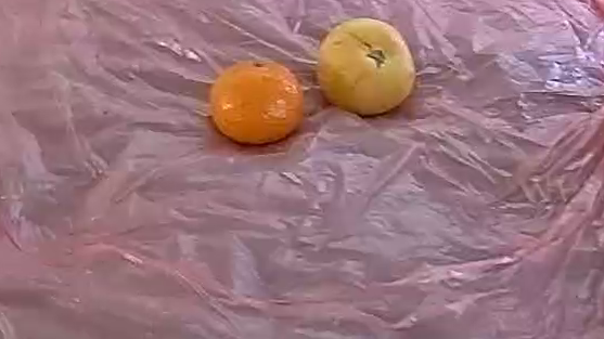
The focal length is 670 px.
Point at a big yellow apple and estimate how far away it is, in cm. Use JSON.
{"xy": [360, 61], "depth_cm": 32.0}
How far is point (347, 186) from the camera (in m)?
0.293
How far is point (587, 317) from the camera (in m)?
0.243
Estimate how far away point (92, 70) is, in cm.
34.2
